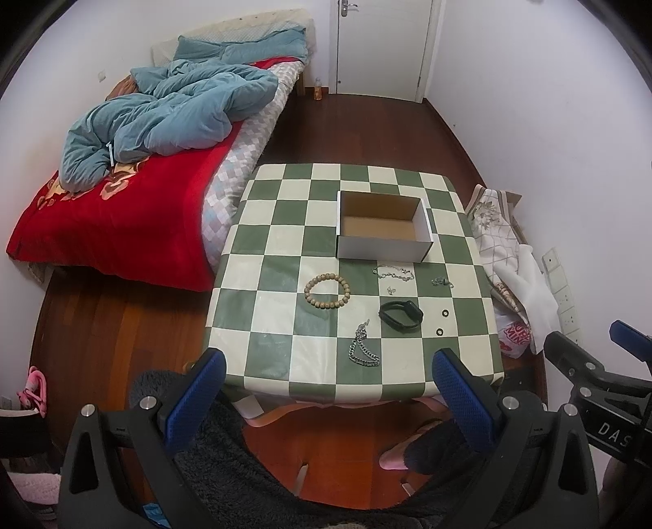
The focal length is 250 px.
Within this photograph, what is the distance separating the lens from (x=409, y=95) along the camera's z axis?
1925mm

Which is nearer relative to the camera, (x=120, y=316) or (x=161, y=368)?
(x=161, y=368)

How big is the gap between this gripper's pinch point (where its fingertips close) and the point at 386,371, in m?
0.304

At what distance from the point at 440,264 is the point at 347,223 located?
22.0cm

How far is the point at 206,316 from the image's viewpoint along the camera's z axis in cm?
88.5

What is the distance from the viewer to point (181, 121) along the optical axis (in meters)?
0.537

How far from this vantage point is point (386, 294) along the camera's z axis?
46.1cm

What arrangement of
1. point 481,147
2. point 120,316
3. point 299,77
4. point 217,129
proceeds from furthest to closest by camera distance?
1. point 299,77
2. point 481,147
3. point 120,316
4. point 217,129

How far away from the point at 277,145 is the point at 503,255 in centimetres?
143.3

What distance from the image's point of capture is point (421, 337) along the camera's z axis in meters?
0.419

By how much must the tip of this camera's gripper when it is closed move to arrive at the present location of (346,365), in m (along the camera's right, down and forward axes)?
(0.031, 0.112, 0.265)

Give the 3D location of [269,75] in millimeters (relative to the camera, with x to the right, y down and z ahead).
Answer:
(-221, -758, 696)

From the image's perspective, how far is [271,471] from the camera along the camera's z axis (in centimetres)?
62.3

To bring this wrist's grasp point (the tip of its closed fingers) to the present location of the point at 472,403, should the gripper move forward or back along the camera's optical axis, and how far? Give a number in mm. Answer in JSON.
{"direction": "back", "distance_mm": 61}

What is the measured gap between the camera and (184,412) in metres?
0.066

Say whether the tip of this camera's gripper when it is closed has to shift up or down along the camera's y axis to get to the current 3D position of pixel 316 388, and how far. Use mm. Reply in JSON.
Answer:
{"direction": "down", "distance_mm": 146}

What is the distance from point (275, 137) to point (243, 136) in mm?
928

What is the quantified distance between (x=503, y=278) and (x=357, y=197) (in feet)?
2.084

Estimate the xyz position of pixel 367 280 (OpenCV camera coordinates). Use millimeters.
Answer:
(75, 8, 475)

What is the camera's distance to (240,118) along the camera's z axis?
0.712 meters

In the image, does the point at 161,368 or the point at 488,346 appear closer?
the point at 488,346

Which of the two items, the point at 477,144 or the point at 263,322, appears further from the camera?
the point at 477,144

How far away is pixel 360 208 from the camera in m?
0.532

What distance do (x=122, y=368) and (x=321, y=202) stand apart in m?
1.055

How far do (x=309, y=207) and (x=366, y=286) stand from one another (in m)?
0.235

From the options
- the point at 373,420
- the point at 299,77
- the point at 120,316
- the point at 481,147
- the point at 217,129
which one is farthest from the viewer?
the point at 299,77

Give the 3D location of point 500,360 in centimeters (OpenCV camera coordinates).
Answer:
(34.1, 16.7, 39.0)
